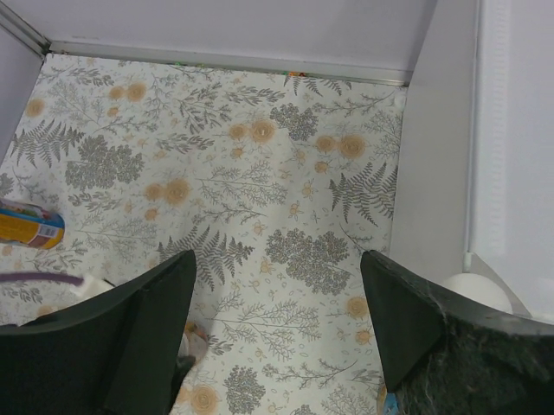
Input: Distance of the spot at pixel x=373, y=377 from the lens, in millimetres? Leave out the unit.
Output: 442
Input: Roughly how far is the spot at pixel x=482, y=201 from the spot at pixel x=126, y=96 in the actual scene, in millimetres? Leave out the unit.
Output: 627
Input: Given the spot at pixel x=293, y=367 and the spot at pixel x=482, y=201, return the one farther from the camera.
Output: spot at pixel x=293, y=367
Input: Does the spot at pixel x=126, y=96 or the spot at pixel x=376, y=326 sit farther from the camera?
Output: spot at pixel x=126, y=96
Input: Could you estimate how far the spot at pixel x=370, y=239 is from the camera, in millimetres? Leave out the unit.
Output: 485
Input: Determine whether the spot at pixel x=307, y=26 is located at a distance greater than 1100 mm from the camera.
Output: No
Input: Work out how far the spot at pixel x=293, y=367 is from the spot at pixel x=370, y=239. (Unit: millimetres) Leave out the unit.
Output: 207
